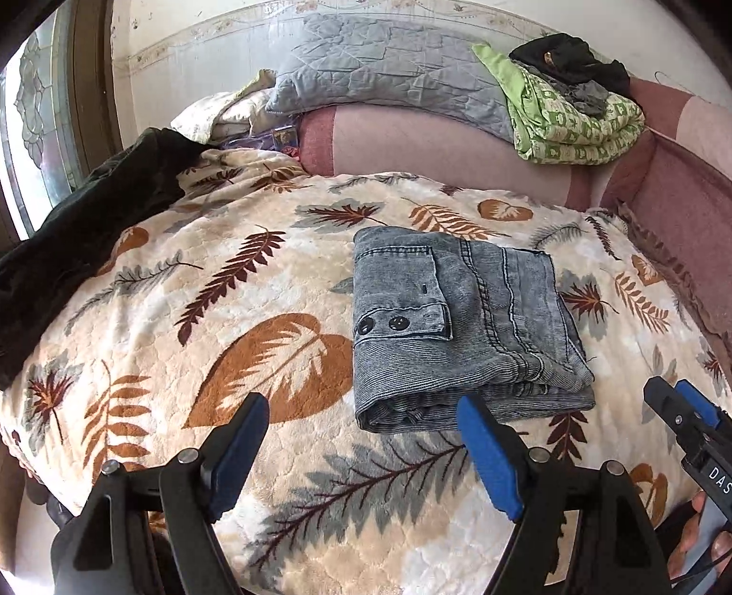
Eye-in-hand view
Input: I need the actual distance from the spot at (467, 224) to the spot at (346, 380), not the on-screen one. Use cm.
Output: 32.4
Input: how far behind the spot at (334, 474), depth-wise, is the spot at (467, 224) (cm)?
Output: 26.3
Input: I want to know how far the spot at (601, 253) is from the camera. Use cm.
Output: 43.5
Input: Measure the straight-line distance from the spot at (469, 179) to the spot at (443, 526). Use cm.
Output: 69.8
Input: Please compare the spot at (450, 312) and the spot at (443, 526) and say which is nearer to the camera.
Output: spot at (443, 526)
Input: Can you tell if the spot at (469, 179) is closer to the camera than the spot at (346, 380)?
Output: no
